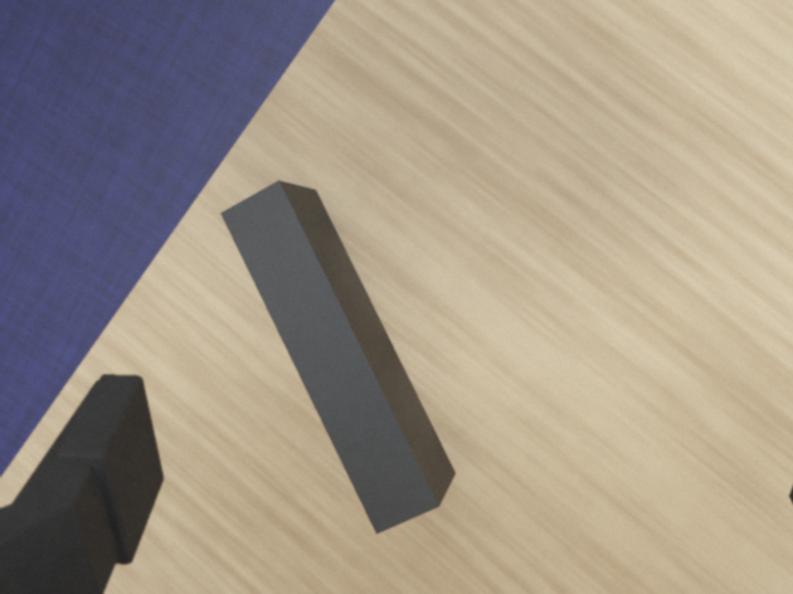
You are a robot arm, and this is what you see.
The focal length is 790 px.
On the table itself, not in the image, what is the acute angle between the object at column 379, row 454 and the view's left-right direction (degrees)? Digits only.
63
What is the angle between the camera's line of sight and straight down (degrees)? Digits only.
13
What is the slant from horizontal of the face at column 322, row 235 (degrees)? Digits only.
90
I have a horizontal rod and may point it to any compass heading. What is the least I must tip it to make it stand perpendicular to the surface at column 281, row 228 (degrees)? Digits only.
90
